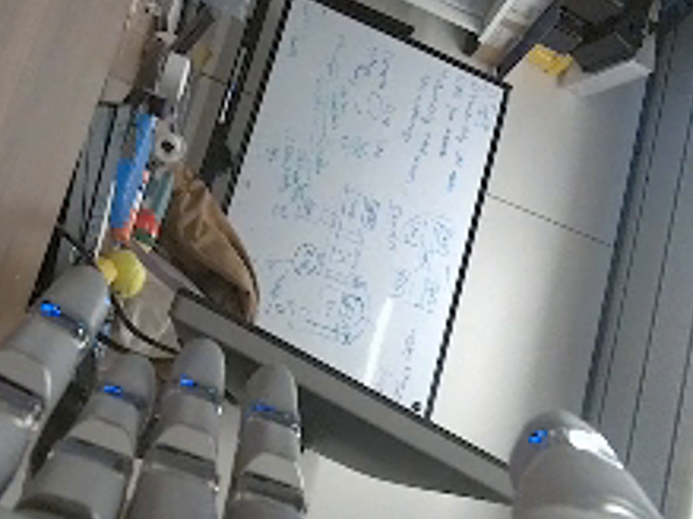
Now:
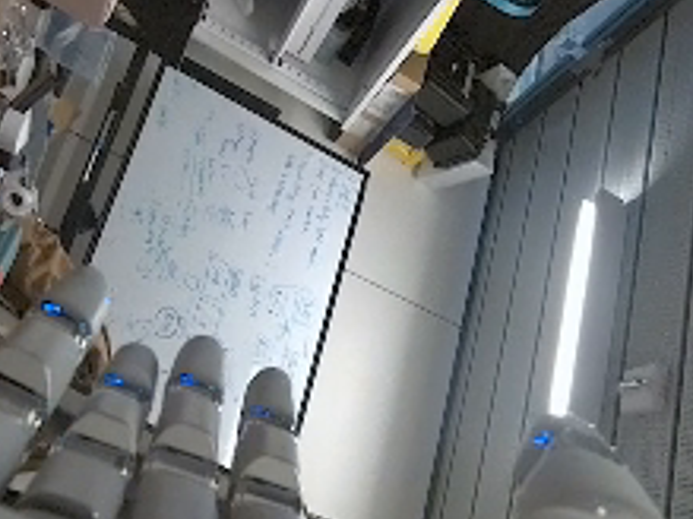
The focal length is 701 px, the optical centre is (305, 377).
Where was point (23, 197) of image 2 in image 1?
[173, 144]
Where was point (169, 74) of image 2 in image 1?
[298, 2]
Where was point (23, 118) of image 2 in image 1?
[184, 61]
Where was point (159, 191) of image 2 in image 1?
[293, 127]
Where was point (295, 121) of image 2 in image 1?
[430, 38]
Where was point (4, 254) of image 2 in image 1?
[159, 202]
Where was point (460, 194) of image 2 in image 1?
[613, 100]
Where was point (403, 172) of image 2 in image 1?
[547, 81]
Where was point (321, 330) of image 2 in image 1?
[462, 258]
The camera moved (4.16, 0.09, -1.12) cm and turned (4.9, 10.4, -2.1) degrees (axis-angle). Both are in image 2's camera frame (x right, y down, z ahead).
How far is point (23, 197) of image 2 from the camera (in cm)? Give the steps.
Same point in image 1: (173, 144)
Lens distortion: small, but non-square pixels can throw off triangulation
Depth by eye ≈ 110.3 cm
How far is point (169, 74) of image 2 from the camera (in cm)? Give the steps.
Same point in image 1: (298, 2)
Lens distortion: small, but non-square pixels can throw off triangulation
Depth by eye ≈ 211.7 cm
